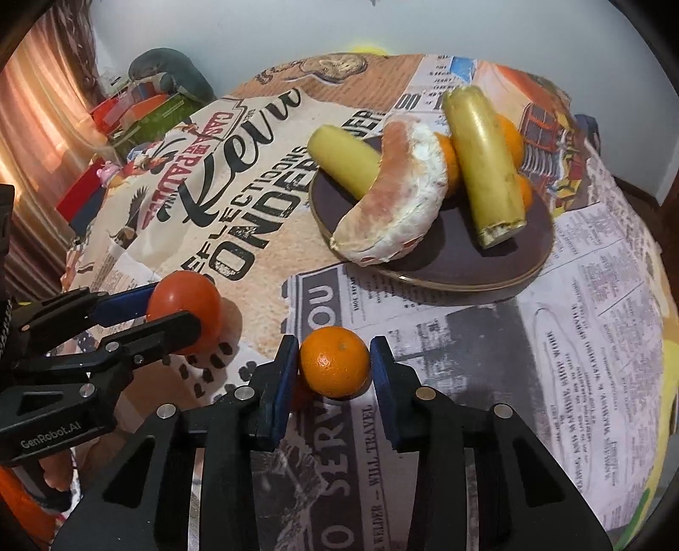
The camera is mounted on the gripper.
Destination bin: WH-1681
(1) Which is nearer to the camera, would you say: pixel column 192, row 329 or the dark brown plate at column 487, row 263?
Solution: pixel column 192, row 329
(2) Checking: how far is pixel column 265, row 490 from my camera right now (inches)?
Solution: 3.9 inches
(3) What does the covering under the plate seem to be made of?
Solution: It seems to be made of fabric.
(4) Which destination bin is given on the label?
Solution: The destination bin is WH-1681.
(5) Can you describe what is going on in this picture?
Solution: Black gripper jaws are around a small orange fruit on a cloth with printed text, with another gripper by a red round item on the left and a plate of food behind.
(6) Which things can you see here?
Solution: I can see black grippers, orange fruits, a red round item, a dark plate, a pale fruit segment, greenish-yellow cylinders, a printed cloth and a curtain.
